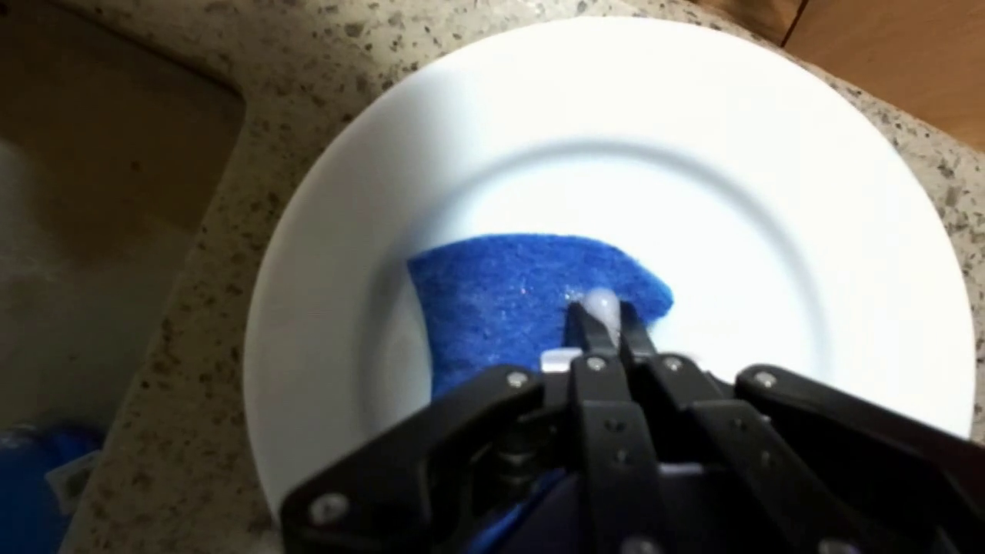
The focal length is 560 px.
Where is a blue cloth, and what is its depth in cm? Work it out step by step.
Position in the image: (493, 299)
Endpoints: (426, 325), (639, 264)
Size in pixels = √((639 − 426)² + (325 − 264)²) = 222 px
Actual size ≈ 6.9 cm
Depth = focal length × actual size / size in pixels = 560 × 6.9 / 222 = 17.4 cm
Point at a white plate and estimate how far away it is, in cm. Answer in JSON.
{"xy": [616, 85], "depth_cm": 16.6}
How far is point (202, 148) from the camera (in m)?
0.338
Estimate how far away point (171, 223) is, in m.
0.343
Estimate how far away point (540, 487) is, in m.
0.123
